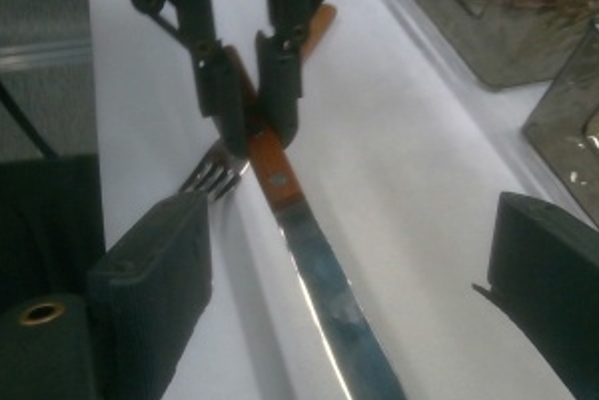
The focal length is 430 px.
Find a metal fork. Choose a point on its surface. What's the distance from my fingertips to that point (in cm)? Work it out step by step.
Where the fingertips would meet: at (344, 221), depth ≈ 11.2 cm
Metal fork: at (216, 175), depth ≈ 22.1 cm
Forward = object depth − fingertip depth = 22.1 − 11.2 = 10.9 cm
Right of the fingertips ≈ -5.6 cm
Down from the fingertips ≈ -1.6 cm
Distance = √(forward² + right² + down²) = √(10.9² + (-5.6)² + (-1.6)²) = 12.4 cm
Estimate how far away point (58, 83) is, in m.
1.095
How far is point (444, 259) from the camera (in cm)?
21.1
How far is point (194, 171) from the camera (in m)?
0.221
